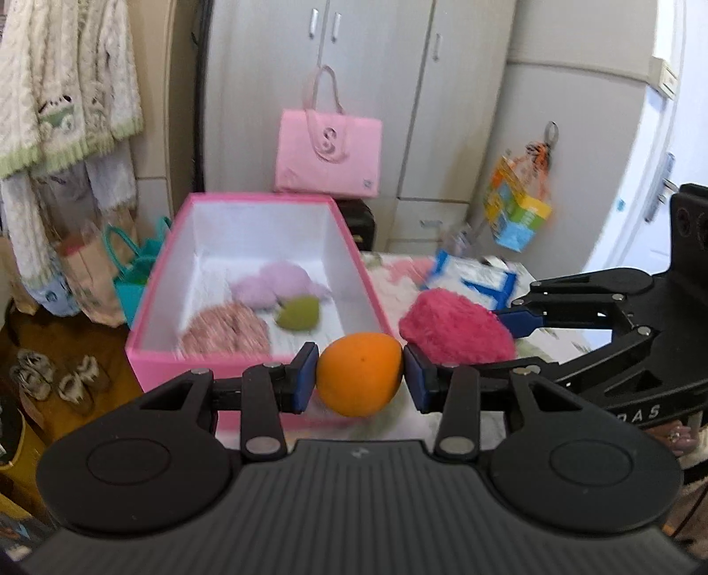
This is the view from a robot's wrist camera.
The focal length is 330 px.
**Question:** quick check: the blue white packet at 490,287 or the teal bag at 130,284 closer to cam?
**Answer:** Pretty sure it's the blue white packet.

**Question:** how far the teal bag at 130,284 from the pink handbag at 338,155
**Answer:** ~76.0 centimetres

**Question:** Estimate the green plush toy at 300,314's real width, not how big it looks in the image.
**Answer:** Around 4.6 centimetres across.

